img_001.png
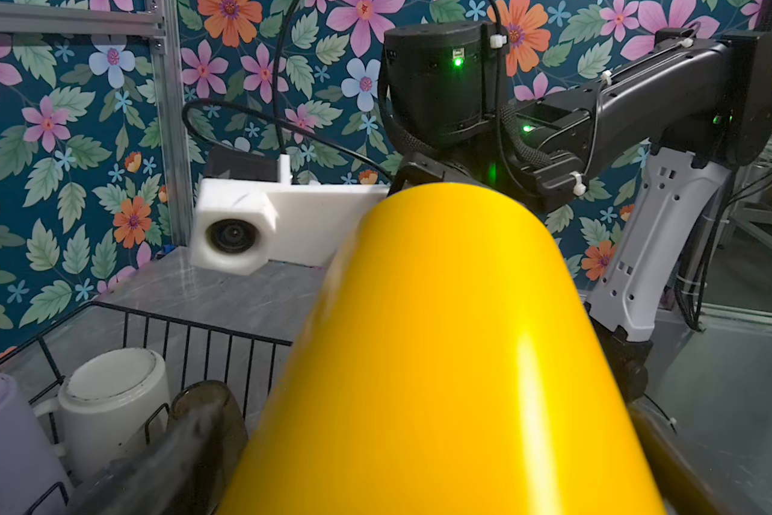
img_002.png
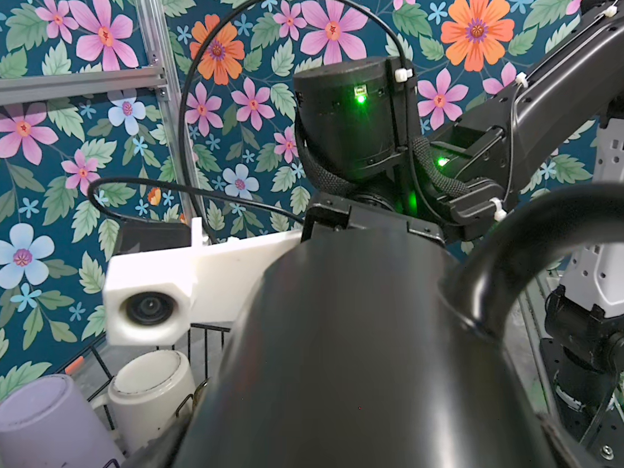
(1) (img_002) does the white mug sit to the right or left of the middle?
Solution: Left.
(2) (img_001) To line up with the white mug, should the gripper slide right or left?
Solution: Left.
